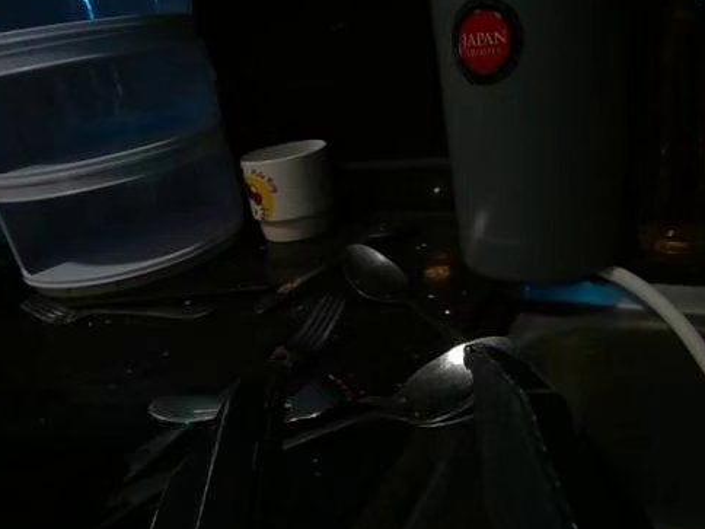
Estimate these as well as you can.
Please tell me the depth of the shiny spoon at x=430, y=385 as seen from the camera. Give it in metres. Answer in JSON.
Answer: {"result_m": 0.296}
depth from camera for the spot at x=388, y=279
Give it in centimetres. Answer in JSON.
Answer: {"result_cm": 42.0}
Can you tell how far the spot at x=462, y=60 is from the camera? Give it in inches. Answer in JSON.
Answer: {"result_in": 14.1}
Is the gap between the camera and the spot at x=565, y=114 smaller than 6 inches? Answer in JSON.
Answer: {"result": false}
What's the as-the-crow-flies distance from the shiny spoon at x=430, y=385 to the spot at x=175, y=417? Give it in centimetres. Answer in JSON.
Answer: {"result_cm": 14.0}
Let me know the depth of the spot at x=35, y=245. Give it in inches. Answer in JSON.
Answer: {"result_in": 21.3}
